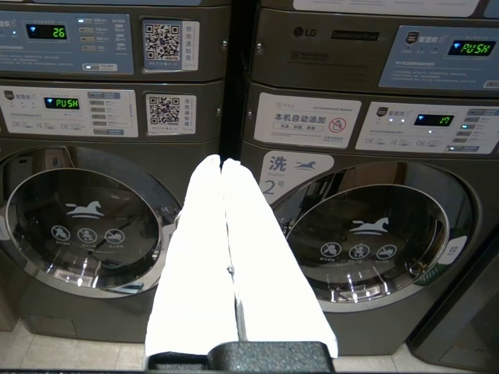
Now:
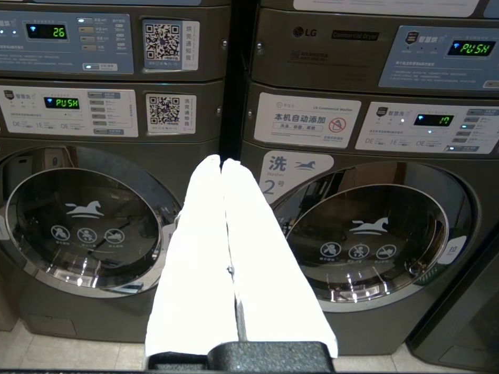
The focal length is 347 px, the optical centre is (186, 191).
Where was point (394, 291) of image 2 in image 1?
[394, 291]
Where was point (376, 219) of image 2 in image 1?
[376, 220]
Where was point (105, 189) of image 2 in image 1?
[105, 189]
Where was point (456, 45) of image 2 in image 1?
[456, 45]
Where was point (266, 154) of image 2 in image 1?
[266, 154]
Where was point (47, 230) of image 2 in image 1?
[47, 230]
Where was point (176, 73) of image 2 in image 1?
[176, 73]
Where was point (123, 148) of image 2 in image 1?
[123, 148]
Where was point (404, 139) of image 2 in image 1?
[404, 139]
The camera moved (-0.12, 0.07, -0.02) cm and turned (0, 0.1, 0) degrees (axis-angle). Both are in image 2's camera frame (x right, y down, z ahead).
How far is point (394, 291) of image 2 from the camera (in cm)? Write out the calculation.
In image 1: (394, 291)
Lens distortion: small
Corrected for the turn = (394, 291) rotated by (0, -0.1, 0) degrees = (393, 291)
Disparity in x = 393 − 394 = -1 px, too small to triangulate
Depth by eye ≈ 98.7 cm
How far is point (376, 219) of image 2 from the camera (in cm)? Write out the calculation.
In image 1: (376, 220)
Lens distortion: small
Corrected for the turn = (376, 220) rotated by (0, -0.1, 0) degrees = (375, 220)
Disparity in x = 375 − 376 = -1 px, too small to triangulate
Depth by eye ≈ 84.5 cm
